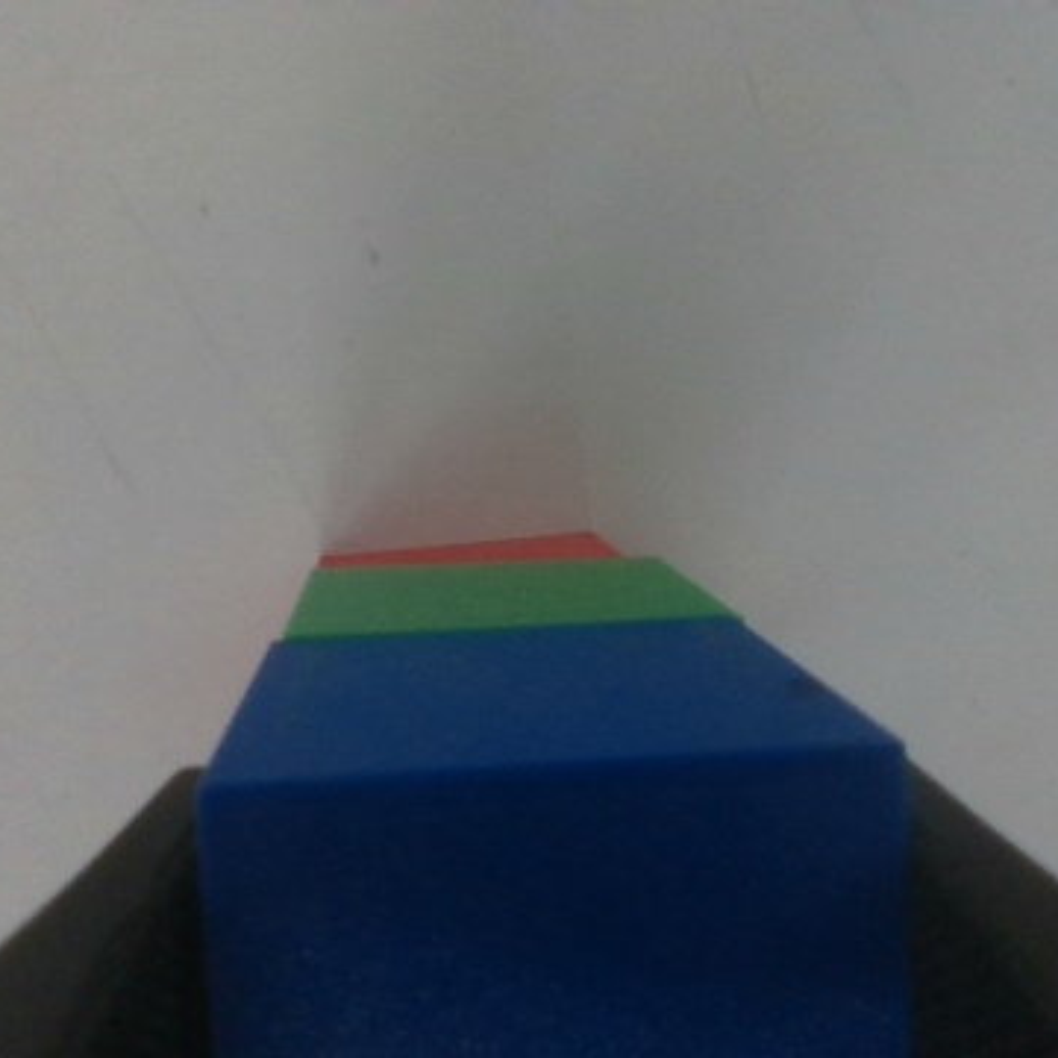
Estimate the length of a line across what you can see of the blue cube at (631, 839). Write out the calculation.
Physical size ≈ 5.4 cm
Endpoints: (201, 846), (906, 835)
Size in pixels = √((906 - 201)² + (846 - 835)²) = 705 px
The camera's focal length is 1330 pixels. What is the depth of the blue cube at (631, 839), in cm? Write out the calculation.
Distance = focal length × physical size / size in pixels = 1330 × 5.4 / 705 = 10.2 cm
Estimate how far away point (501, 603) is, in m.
0.187
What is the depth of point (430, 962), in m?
0.104
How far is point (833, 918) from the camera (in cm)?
10.7
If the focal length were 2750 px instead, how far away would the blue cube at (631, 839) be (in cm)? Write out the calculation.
Distance = focal length × physical size / size in pixels = 2750 × 5.4 / 705 = 21.1 cm
